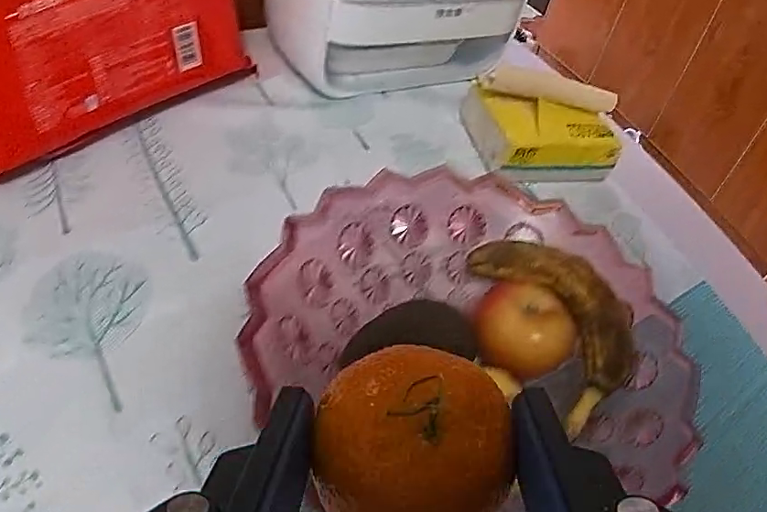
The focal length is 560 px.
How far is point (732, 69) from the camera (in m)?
1.562
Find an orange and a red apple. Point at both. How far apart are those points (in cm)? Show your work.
Orange: pixel (415, 448), depth ≈ 9.9 cm
Red apple: pixel (526, 332), depth ≈ 33.0 cm
Offset across the image ≈ 7.2 cm
Depth offset = 33.0 − 9.9 = 23.1 cm
Straight-line distance = √(offset across the image² + depth offset²) = √(7.2² + 23.1²) = 24.2 cm
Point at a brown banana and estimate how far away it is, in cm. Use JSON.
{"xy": [602, 320], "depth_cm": 34.4}
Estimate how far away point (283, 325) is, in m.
0.303
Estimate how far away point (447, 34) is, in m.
0.522
